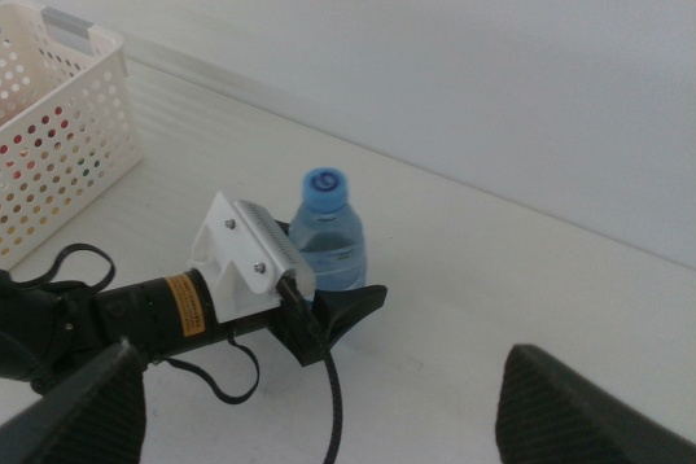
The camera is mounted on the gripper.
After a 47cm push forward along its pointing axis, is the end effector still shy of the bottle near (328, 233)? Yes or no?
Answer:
no
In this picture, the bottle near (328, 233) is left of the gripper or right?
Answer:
Confirmed: right.
